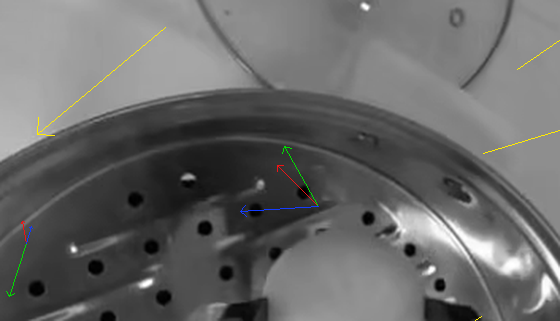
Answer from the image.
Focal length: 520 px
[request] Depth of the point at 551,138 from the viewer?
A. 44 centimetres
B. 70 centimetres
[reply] A
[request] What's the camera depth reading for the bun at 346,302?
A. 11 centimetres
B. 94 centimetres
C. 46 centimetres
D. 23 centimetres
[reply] D
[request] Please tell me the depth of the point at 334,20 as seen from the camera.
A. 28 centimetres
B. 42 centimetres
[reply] B
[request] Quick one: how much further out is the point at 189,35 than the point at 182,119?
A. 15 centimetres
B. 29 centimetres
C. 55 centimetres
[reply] A
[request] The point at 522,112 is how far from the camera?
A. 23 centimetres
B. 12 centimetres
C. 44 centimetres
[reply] C
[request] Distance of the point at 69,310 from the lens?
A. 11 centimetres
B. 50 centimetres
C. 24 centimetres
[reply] C
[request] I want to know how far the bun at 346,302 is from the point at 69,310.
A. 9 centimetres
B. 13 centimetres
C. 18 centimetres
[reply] B
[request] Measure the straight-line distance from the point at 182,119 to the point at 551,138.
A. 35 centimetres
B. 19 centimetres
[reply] A
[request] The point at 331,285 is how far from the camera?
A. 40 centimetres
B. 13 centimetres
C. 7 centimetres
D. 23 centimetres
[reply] D
